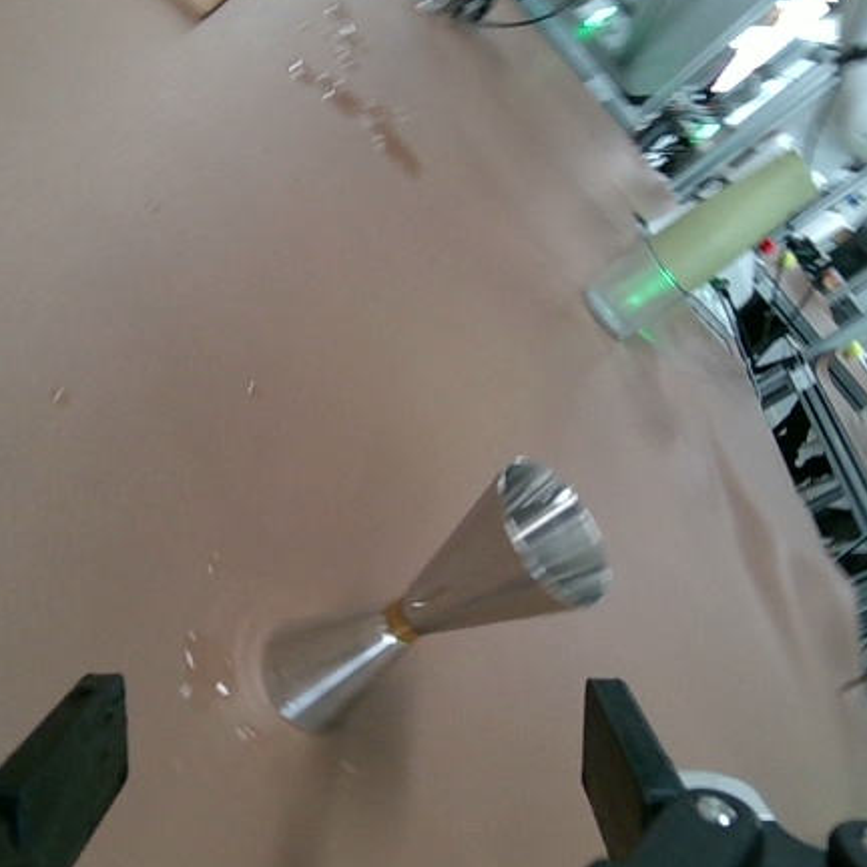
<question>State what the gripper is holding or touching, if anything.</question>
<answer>The gripper is open and doesn't appear to be holding anything.</answer>
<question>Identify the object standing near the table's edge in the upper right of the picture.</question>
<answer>It is a cylindrical container that is yellowish-green on its upper part and clear at its base.</answer>
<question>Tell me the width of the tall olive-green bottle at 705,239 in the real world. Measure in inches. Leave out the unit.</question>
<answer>2.4</answer>
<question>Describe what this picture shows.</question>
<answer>A tilted view shows a brownish tabletop with a few objects and shiny wet-looking spots on it, with gripper fingers at the bottom and a cluttered workspace of metal frames and cables in the background.</answer>
